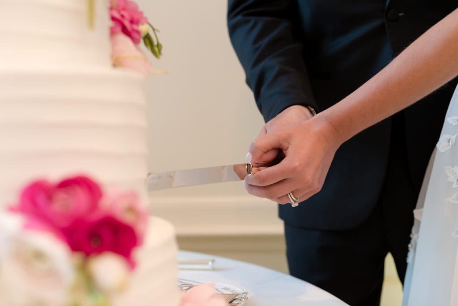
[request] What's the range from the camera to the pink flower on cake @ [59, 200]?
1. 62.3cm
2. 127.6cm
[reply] 1
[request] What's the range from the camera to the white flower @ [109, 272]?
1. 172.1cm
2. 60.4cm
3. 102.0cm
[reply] 2
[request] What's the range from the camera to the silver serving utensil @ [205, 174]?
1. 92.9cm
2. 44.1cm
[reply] 1
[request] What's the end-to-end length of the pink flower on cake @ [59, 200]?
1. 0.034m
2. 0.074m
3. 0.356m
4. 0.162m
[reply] 2
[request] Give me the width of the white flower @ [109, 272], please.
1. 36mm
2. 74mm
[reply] 1
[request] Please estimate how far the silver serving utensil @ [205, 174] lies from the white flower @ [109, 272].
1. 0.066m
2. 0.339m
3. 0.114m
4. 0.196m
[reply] 2
